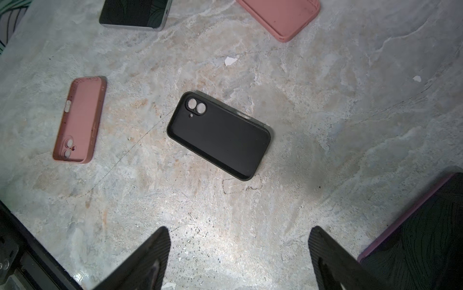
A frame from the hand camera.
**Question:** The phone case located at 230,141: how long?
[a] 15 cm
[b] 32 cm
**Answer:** a

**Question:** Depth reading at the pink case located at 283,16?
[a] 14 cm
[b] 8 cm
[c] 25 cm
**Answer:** c

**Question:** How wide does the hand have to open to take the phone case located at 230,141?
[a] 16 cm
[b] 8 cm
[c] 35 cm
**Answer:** b

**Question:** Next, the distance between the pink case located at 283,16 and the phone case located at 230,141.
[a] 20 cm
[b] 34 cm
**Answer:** a

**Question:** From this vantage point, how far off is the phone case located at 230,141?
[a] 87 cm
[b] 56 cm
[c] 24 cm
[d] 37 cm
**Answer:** c

